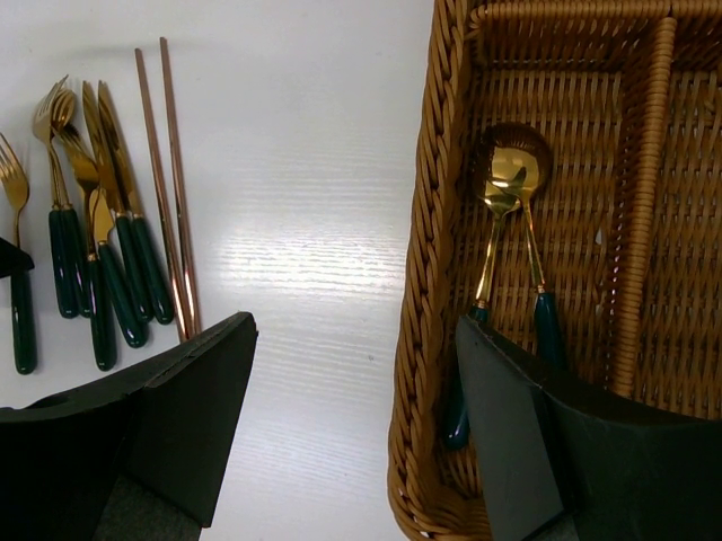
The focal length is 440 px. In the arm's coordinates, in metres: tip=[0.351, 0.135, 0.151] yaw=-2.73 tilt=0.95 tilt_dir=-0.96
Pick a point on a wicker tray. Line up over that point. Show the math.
Wicker tray: at (617, 79)
Spot straight below the gripper: (398, 313)
Offset right in the picture ≈ 0.115 m
Offset up in the picture ≈ 0.132 m
Picture right, in the arm's axes = (cos(yaw), sin(yaw)) = (cos(-2.73), sin(-2.73)) = (-0.916, -0.400)
Picture up, in the arm's axes = (-sin(yaw), cos(yaw)) = (0.400, -0.916)
Move = offset right * picture right + offset up * picture up = 0.115 * (-0.916, -0.400) + 0.132 * (0.400, -0.916) = (-0.053, -0.167) m
Goal = tip + move = (0.351, 0.135) + (-0.053, -0.167) = (0.298, -0.032) m
Length of the move = sqrt((-0.053)^2 + (-0.167)^2) = 0.175 m
Lined up before the move (within 0.02 m)? 0.175 >= 0.02, so no
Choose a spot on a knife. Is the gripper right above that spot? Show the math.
Knife: at (161, 303)
Spot straight below the gripper: (398, 313)
Offset right in the picture ≈ -0.182 m
Offset up in the picture ≈ 0.000 m
Picture right, in the arm's axes = (cos(yaw), sin(yaw)) = (cos(-2.73), sin(-2.73)) = (-0.916, -0.400)
Picture up, in the arm's axes = (-sin(yaw), cos(yaw)) = (0.400, -0.916)
Move = offset right * picture right + offset up * picture up = -0.182 * (-0.916, -0.400) + 0.000 * (0.400, -0.916) = (0.167, 0.073) m
Goal = tip + move = (0.351, 0.135) + (0.167, 0.073) = (0.518, 0.208) m
Length of the move = sqrt(0.167^2 + 0.073^2) = 0.182 m
Lined up (within 0.02 m)? 0.182 >= 0.02, so no
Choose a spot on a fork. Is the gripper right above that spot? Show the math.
Fork: at (43, 134)
Spot straight below the gripper: (398, 313)
Offset right in the picture ≈ -0.288 m
Offset up in the picture ≈ 0.129 m
Picture right, in the arm's axes = (cos(yaw), sin(yaw)) = (cos(-2.73), sin(-2.73)) = (-0.916, -0.400)
Picture up, in the arm's axes = (-sin(yaw), cos(yaw)) = (0.400, -0.916)
Move = offset right * picture right + offset up * picture up = -0.288 * (-0.916, -0.400) + 0.129 * (0.400, -0.916) = (0.315, -0.003) m
Goal = tip + move = (0.351, 0.135) + (0.315, -0.003) = (0.666, 0.132) m
Length of the move = sqrt(0.315^2 + (-0.003)^2) = 0.315 m
Lined up (within 0.02 m)? 0.315 >= 0.02, so no
